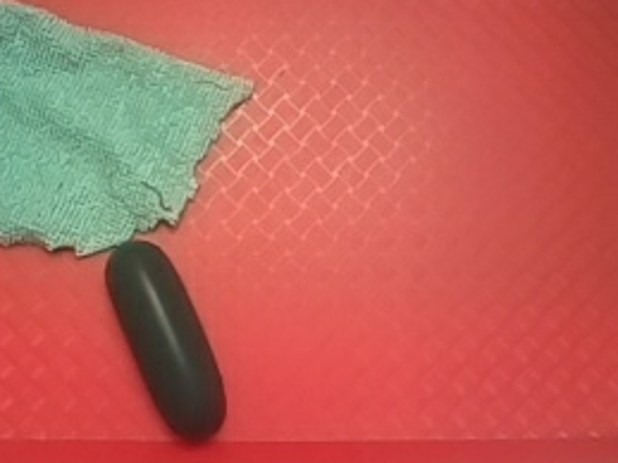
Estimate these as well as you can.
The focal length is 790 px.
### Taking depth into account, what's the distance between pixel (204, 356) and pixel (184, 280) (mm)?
31 mm.

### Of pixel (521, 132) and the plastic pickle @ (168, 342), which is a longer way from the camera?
Pixel (521, 132).

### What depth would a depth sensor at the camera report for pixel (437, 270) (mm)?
295 mm.

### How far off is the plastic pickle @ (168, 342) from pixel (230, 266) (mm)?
39 mm.

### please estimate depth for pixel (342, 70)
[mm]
300 mm.

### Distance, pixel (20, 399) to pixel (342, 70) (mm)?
169 mm.

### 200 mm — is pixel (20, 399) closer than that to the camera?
No.

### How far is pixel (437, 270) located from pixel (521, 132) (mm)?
61 mm.

